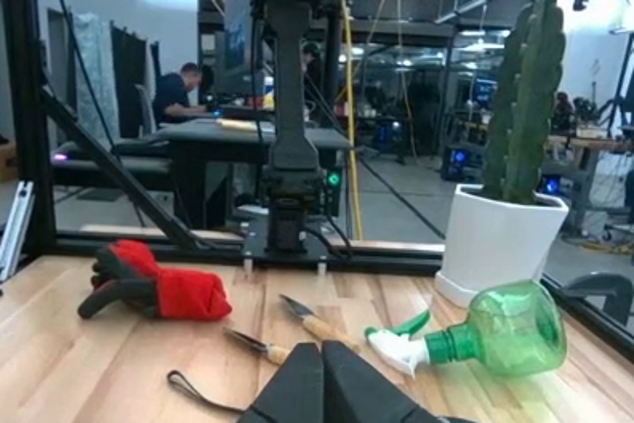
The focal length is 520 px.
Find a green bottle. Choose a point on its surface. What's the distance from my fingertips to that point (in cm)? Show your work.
Where the fingertips would meet: at (319, 363), depth: about 10.9 cm
Green bottle: at (509, 335), depth: about 46.2 cm
Forward = object depth - fingertip depth = 46.2 - 10.9 = 35.3 cm
Right of the fingertips: about 20.5 cm
Down from the fingertips: about 3.6 cm
Total distance = sqrt(forward^2 + right^2 + down^2) = sqrt(35.3^2 + 20.5^2 + 3.6^2) = 41.0 cm
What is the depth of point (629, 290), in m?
0.665
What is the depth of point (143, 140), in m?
1.359
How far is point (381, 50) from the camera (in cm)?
594.8
